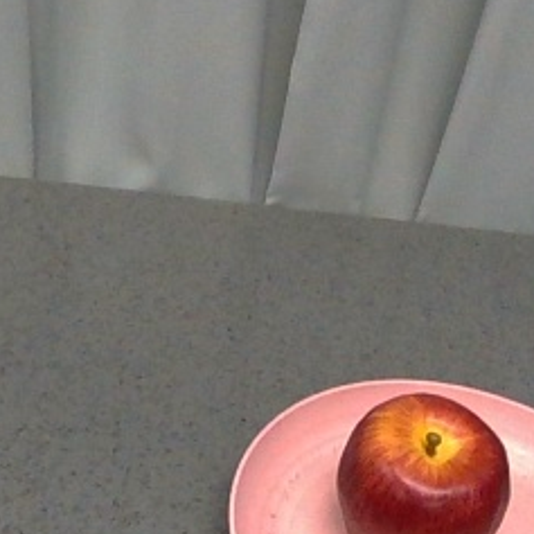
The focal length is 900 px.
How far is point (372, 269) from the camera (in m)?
0.686
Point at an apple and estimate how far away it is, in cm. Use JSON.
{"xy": [424, 490], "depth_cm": 40.1}
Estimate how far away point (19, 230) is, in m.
0.700
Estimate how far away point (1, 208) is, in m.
0.729
